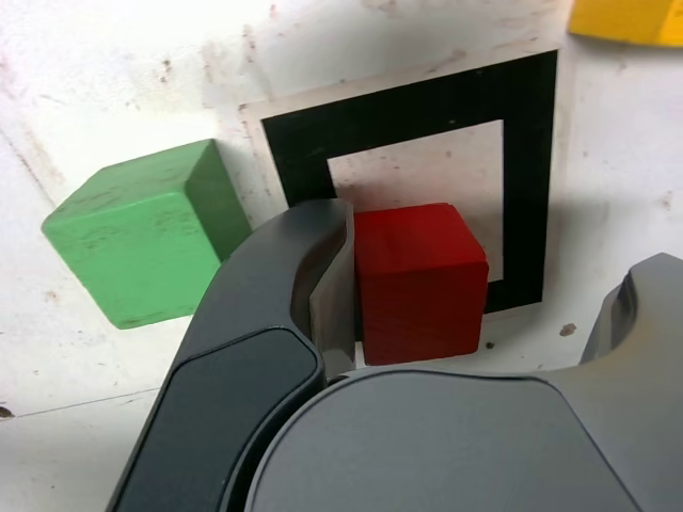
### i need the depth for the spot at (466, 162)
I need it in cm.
14.8 cm

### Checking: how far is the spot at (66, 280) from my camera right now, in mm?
163 mm

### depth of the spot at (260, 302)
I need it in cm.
8.3 cm

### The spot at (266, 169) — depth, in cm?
14.4 cm

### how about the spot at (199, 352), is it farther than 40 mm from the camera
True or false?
true

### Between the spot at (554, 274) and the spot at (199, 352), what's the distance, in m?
0.159 m

